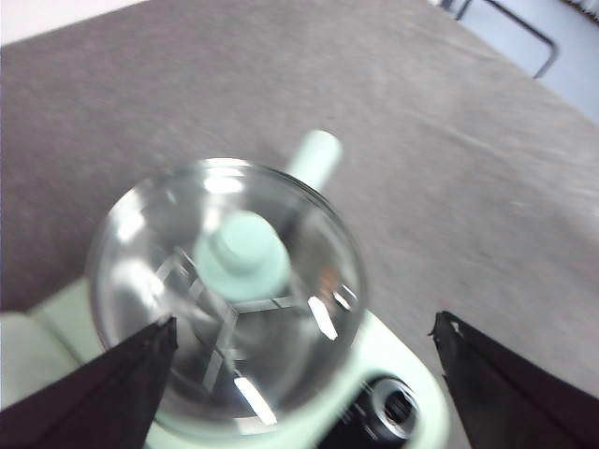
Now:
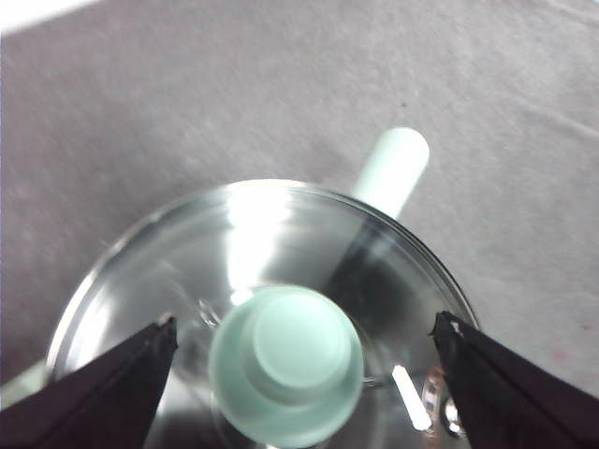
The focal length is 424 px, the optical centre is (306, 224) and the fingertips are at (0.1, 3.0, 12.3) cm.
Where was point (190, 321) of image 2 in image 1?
[173, 263]
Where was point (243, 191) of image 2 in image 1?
[211, 168]
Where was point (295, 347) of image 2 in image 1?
[248, 241]
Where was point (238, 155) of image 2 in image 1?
[196, 153]
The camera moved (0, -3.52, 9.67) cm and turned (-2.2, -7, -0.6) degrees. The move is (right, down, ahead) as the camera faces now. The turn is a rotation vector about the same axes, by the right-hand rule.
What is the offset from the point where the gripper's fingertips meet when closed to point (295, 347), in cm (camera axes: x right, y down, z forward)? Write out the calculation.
Match in image 1: (248, 241)
Lens distortion: small
Corrected for the turn = (248, 241) rotated by (2.2, 7, 0.6) degrees = (300, 224)
Shift in y = 224 - 347 = -123 px
Pixels from centre = 224 - 224 = 0 px
Depth = (focal length * move down - pixels from centre * move ahead) / shift = (424 * (-3.52) - 0 * 9.67) / (-123) = (-1492.48 - 0) / (-123) = -1492.48 / (-123) = 12.1 cm
Right of the camera = (x - centre x) * depth / focal length = (295 - 306) * 12.1 / 424 = -0.3 cm
Down from the camera = (y - centre y) * depth / focal length = (347 - 224) * 12.1 / 424 = 3.5 cm
From the fingertips = (right, down, depth) - fingertips = (-0.3, 3.5, 12.1) - (0.1, 3.0, 12.3) = (-0.4, 0.5, -0.2) cm
Would the fingertips close on that exact spot? yes
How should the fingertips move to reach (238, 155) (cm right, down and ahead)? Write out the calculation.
Match in image 1: (196, 153)
Lens distortion: small
Corrected for the turn = (196, 153) rotated by (2.2, 7, 0.6) degrees = (250, 137)
Shift in y = 137 - 155 = -18 px
Pixels from centre = 137 - 224 = -87 px
Depth = (focal length * move down - pixels from centre * move ahead) / shift = (424 * (-3.52) - (-87) * 9.67) / (-18) = (-1492.48 - (-841.29)) / (-18) = -651.19 / (-18) = 36.2 cm
Right of the camera = (x - centre x) * depth / focal length = (238 - 306) * 36.2 / 424 = -5.8 cm
Down from the camera = (y - centre y) * depth / focal length = (155 - 224) * 36.2 / 424 = -5.9 cm
From the fingertips = (right, down, depth) - fingertips = (-5.8, -5.9, 36.2) - (0.1, 3.0, 12.3) = (-5.9, -8.9, 23.9) cm
Would the fingertips close on that exact spot? no
